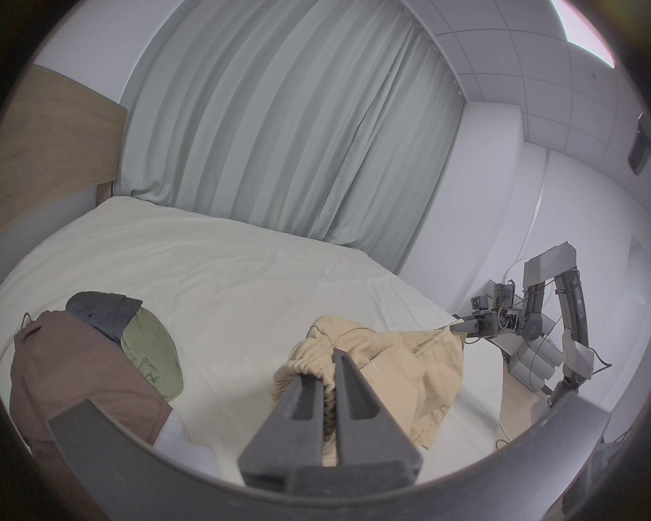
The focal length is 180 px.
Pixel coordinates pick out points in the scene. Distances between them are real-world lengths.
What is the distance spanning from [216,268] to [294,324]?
11.82 inches

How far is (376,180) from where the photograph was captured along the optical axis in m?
1.422

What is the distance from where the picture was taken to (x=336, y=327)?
100 millimetres

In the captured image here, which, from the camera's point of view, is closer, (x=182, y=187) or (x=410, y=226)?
(x=182, y=187)

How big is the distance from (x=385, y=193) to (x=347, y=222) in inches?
18.41

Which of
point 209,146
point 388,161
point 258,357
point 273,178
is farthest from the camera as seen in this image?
point 388,161

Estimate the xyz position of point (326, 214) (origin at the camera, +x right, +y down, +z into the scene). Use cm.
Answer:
(0.8, -36.6, 135.8)

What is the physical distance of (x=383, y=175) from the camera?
57.06 inches

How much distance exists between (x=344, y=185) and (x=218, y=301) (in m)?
1.196

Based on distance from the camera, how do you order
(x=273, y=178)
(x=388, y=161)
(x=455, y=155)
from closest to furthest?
(x=273, y=178)
(x=388, y=161)
(x=455, y=155)

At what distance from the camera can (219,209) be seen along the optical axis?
0.981 metres

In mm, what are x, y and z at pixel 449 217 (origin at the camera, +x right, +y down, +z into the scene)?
(1464, -506, 1780)

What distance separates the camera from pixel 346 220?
149.2cm

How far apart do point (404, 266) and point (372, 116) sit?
1.710m

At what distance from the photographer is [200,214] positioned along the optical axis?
869 millimetres

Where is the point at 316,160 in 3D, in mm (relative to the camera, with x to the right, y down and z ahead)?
(-62, -711, 1142)

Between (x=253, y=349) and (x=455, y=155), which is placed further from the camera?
(x=455, y=155)

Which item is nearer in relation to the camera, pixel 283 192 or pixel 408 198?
pixel 283 192

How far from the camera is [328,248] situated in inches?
51.04

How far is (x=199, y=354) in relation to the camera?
0.243 m

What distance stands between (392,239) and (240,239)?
1.603m

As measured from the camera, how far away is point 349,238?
1574mm

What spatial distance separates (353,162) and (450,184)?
4.734 feet
